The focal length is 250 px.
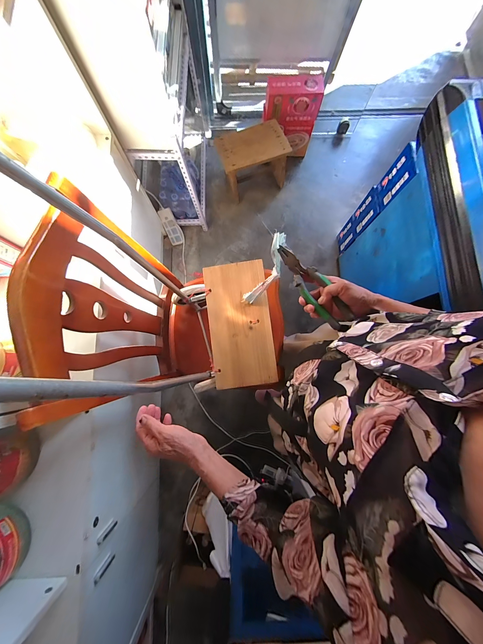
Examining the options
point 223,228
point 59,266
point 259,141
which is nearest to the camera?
point 59,266

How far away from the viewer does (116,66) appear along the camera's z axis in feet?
2.331

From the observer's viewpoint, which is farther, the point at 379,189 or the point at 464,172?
the point at 379,189

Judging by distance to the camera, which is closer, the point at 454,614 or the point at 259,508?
the point at 454,614

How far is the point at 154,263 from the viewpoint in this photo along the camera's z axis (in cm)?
72.5

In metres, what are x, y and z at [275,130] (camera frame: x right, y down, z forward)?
(0.166, -0.943, 1.213)

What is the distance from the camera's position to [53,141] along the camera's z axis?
29.59 inches

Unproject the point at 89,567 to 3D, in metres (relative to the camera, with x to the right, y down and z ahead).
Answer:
(-0.396, 0.642, 0.643)

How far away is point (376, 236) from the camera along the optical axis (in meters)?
1.001

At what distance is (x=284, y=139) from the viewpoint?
120.7 cm

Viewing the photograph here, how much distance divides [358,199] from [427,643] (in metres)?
1.726

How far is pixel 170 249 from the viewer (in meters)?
1.404

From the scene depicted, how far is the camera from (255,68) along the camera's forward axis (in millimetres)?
1707

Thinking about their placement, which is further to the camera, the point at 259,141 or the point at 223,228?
the point at 223,228

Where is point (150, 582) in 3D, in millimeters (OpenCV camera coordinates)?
(-393, 1128, 1065)

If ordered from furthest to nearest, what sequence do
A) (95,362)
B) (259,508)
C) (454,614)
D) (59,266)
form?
(95,362) > (59,266) > (259,508) > (454,614)

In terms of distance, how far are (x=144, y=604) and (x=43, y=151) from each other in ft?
5.609

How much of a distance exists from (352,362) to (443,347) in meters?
0.095

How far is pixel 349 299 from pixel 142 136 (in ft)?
3.063

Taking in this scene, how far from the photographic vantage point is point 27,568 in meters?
0.583

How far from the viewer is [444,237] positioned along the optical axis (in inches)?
23.86

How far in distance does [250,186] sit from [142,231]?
0.666 meters

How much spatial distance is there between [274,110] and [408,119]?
0.926 meters
